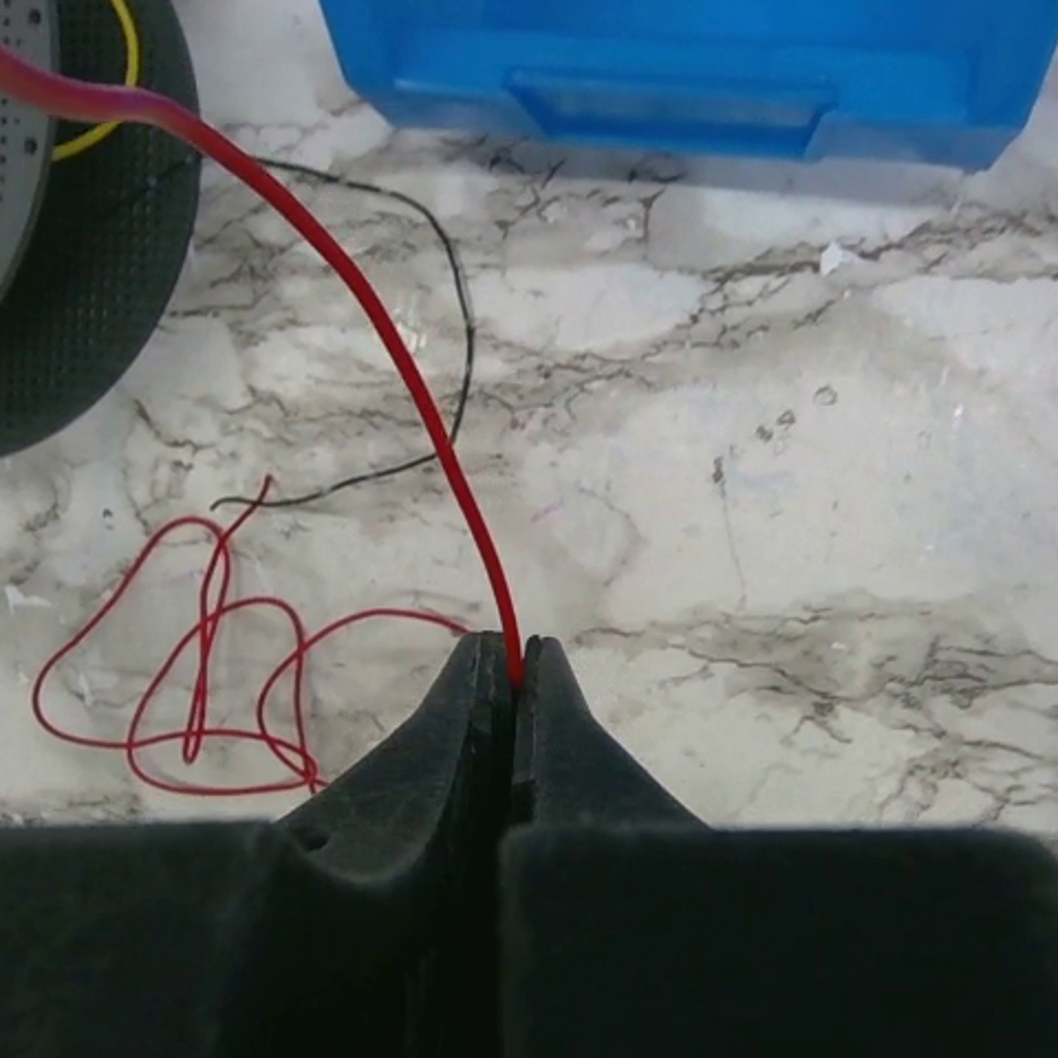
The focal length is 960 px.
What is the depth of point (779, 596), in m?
0.27
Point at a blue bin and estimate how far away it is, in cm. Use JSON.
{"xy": [779, 78], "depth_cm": 20.5}
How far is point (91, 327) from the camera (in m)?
0.30
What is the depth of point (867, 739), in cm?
26.7
